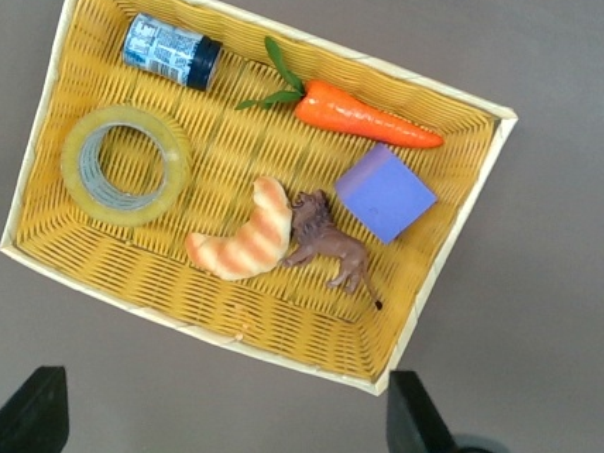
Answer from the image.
Out of the blue-white label seen at column 160, row 48 and the yellow basket, which is closer in? Use a full sentence.
=> Measured from the camera, the closer of the blue-white label seen at column 160, row 48 and the yellow basket is the blue-white label.
Report the depth value at the tape. Use a full sentence.
=> Seen from the camera, the tape lies at a depth of 19.9 inches.
How long would the blue-white label seen at column 160, row 48 be if I held it up to a ruler? Use a full sentence.
=> The length of the blue-white label seen at column 160, row 48 is about 2.3 inches.
Looking at the picture, what's the actual width of the tape? Use a full sentence.
=> The tape has a width of 4.5 inches.
how wide is the yellow basket, more than 30 inches?
=> No.
